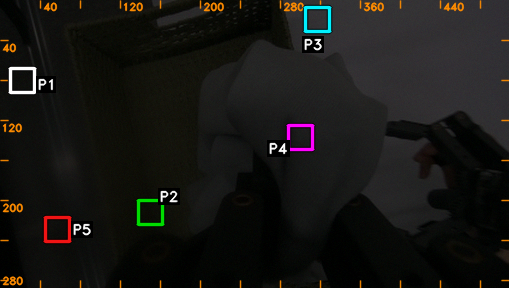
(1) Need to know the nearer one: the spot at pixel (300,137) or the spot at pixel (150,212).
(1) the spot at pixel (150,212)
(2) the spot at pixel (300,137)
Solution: (2) the spot at pixel (300,137)
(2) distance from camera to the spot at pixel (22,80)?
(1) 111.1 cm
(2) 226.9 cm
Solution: (1) 111.1 cm
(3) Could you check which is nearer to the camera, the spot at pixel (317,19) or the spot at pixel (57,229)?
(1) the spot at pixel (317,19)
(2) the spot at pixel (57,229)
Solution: (1) the spot at pixel (317,19)
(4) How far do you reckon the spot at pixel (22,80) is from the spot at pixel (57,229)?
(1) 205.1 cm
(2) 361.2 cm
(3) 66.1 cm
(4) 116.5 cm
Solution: (3) 66.1 cm
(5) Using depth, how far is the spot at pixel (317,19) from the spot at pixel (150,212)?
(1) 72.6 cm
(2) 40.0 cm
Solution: (2) 40.0 cm
